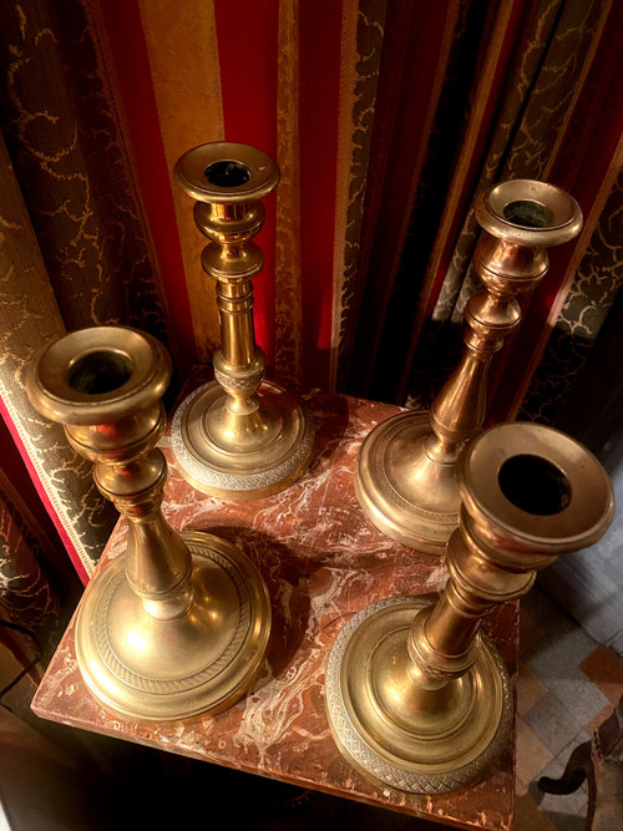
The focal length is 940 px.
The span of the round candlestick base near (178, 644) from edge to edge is twelve centimetres.
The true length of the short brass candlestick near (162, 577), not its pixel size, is twenty-four centimetres.
